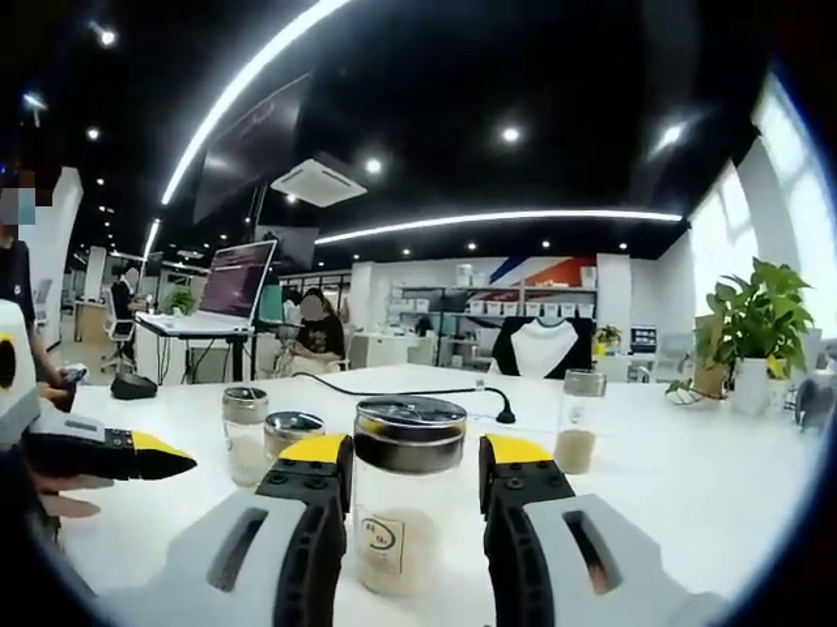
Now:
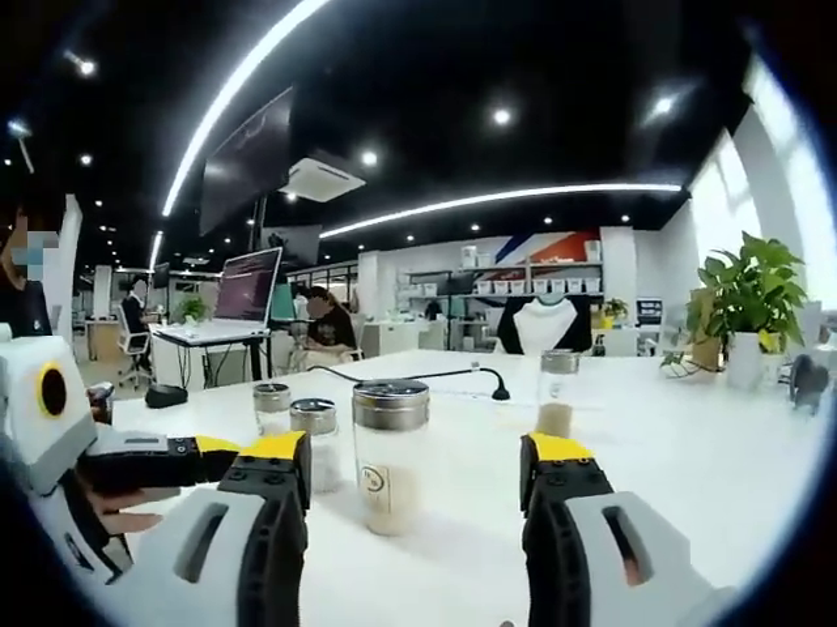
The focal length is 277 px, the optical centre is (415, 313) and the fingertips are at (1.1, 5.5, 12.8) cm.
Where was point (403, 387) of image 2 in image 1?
[429, 409]
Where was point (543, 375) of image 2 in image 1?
[565, 398]
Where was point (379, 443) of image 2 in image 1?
[391, 484]
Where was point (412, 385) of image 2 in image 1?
[441, 408]
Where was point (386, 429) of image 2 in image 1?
[404, 468]
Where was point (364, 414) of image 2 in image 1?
[372, 445]
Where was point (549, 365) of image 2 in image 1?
[574, 386]
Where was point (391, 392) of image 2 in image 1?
[416, 417]
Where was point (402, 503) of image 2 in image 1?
[416, 562]
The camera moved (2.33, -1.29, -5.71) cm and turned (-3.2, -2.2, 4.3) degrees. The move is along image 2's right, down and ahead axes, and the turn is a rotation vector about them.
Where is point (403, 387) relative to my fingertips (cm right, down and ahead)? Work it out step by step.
Match in image 1: (429, 409)
Lens distortion: small
Corrected for the turn = (429, 409) rotated by (3.2, 2.2, -4.3) degrees = (446, 391)
Parallax in x = 446 − 403 = 43 px
Pixels from centre = 446 − 415 = 31 px
Depth = (focal length × move right − pixels from centre × move ahead) / parallax = (277 × 2.33 − 31 × (-5.71)) / 43 = (645.41 − (-177.01)) / 43 = 822.42 / 43 = 19.1 cm
Right of the camera = (x − centre x) × depth / focal length = (403 − 415) × 19.1 / 277 = -0.8 cm
Down from the camera = (y − centre y) × depth / focal length = (387 − 313) × 19.1 / 277 = 5.1 cm
Offset = (right, down, depth) − fingertips = (-0.8, 5.1, 19.1) − (1.1, 5.5, 12.8) = (-1.9, -0.4, 6.3) cm
Between the fingers? no
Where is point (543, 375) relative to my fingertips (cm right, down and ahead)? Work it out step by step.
Match in image 1: (565, 398)
Lens distortion: too large to triangulate
Depth by eye ≈ 33.2 cm
Right of the camera ≈ 16.9 cm
Down from the camera ≈ 8.2 cm
Offset = (right, down, depth) − fingertips = (16.9, 8.2, 33.2) − (1.1, 5.5, 12.8) = (15.8, 2.7, 20.4) cm
Between the fingers? no
